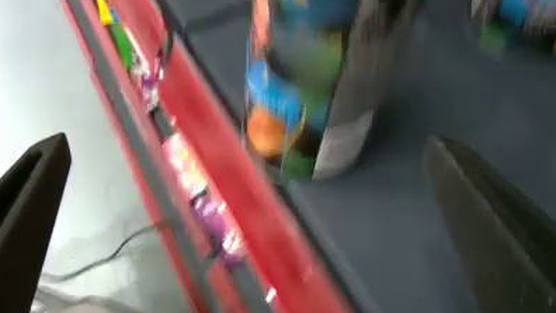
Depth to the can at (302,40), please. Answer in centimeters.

16.4

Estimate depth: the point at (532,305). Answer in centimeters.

8.6

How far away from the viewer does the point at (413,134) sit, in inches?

9.9

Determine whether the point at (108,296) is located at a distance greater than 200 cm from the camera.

No

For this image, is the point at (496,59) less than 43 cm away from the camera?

Yes

